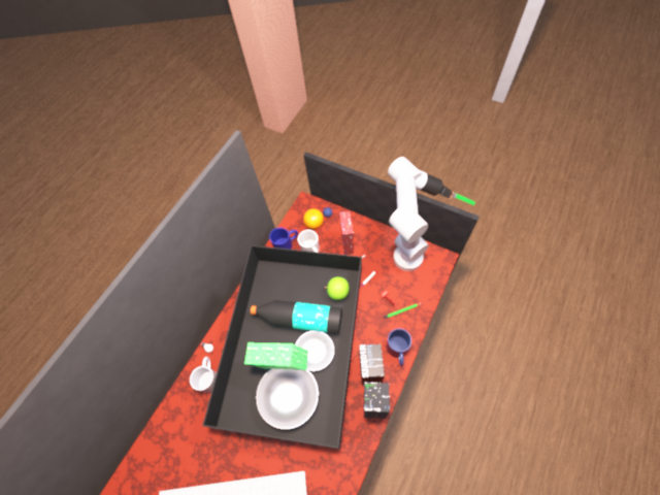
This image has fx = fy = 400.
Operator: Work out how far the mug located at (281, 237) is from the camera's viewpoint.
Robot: 157 centimetres
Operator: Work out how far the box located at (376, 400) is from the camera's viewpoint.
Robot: 109 centimetres
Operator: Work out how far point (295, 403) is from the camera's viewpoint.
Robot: 128 centimetres
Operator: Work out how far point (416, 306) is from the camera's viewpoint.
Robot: 140 centimetres
